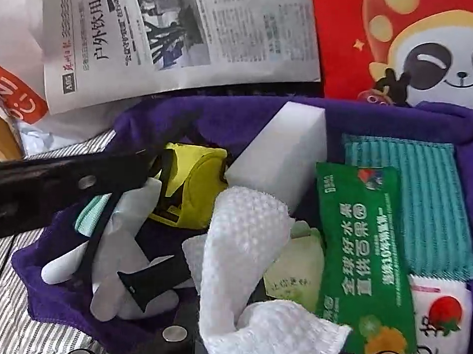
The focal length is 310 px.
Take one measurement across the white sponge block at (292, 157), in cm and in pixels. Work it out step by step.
Physical size ~ 4.4 cm
Edges: (257, 135), (314, 170)
Apparent size = sqrt((314 - 257)**2 + (170 - 135)**2) = 67 px
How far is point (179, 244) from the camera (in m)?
0.21
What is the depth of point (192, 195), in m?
0.20
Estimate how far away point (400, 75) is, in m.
0.19
